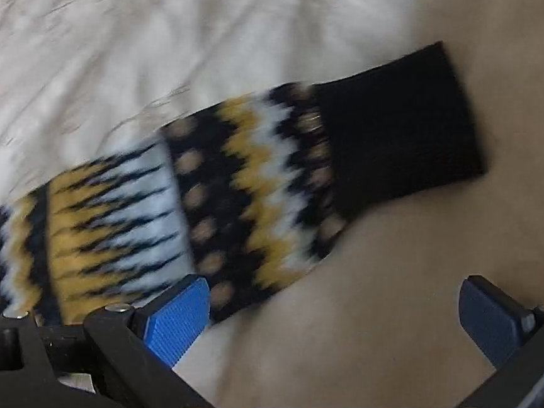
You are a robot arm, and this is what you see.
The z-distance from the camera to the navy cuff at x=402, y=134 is 20.5 centimetres.
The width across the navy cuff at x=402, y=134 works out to 6.6 centimetres.
